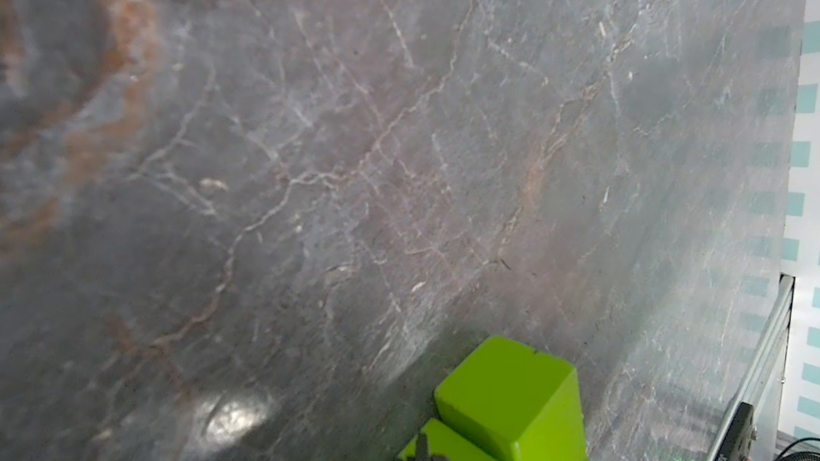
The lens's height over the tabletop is 0.083 m.
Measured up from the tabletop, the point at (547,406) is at 0.029 m.
